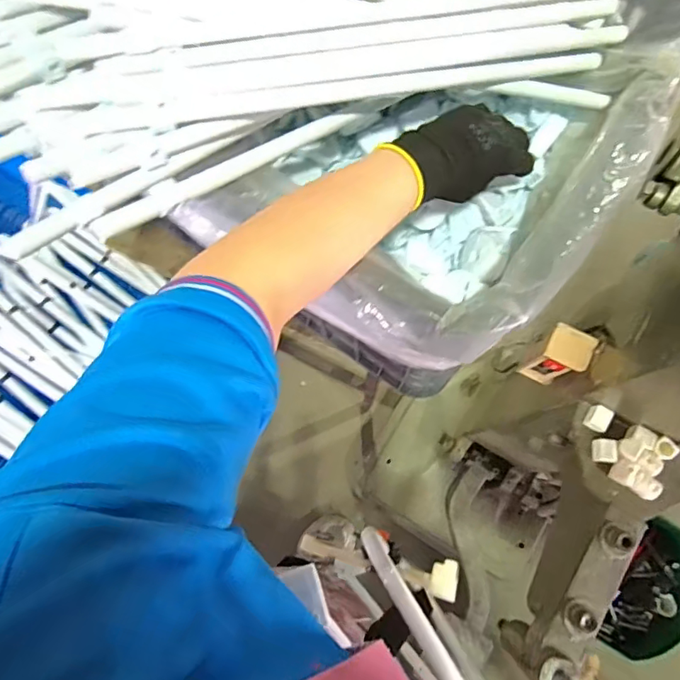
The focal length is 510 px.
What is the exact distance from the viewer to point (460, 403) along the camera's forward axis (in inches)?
51.51

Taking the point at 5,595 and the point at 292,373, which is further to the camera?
the point at 292,373

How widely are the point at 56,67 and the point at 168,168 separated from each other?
0.478ft

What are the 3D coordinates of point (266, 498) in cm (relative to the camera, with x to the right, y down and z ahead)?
(-19.7, 42.5, 136.1)

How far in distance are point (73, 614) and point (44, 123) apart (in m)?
0.39

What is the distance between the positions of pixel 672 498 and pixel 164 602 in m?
0.55

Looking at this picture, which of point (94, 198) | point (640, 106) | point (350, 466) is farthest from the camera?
point (350, 466)

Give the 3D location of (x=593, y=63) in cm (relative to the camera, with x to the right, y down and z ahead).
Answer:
(26.5, -28.9, 52.9)

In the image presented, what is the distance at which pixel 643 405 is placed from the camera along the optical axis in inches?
21.17

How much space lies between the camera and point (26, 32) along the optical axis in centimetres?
43.3

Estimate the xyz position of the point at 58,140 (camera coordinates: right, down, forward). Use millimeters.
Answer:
(-221, -156, 398)

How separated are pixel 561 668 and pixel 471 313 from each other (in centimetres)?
32.0

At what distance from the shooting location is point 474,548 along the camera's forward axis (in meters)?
1.18

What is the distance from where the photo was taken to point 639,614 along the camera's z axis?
555 millimetres

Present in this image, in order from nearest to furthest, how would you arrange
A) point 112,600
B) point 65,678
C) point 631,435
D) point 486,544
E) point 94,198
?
1. point 65,678
2. point 112,600
3. point 94,198
4. point 631,435
5. point 486,544

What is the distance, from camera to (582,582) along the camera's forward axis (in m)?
0.48

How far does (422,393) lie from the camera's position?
73.4 centimetres

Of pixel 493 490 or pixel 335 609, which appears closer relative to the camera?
pixel 335 609

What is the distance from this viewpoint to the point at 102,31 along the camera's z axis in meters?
0.43

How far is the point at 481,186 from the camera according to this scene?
0.45 meters

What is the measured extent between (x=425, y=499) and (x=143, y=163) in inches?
43.55

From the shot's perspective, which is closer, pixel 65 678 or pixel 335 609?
pixel 65 678

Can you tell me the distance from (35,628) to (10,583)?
0.66 inches
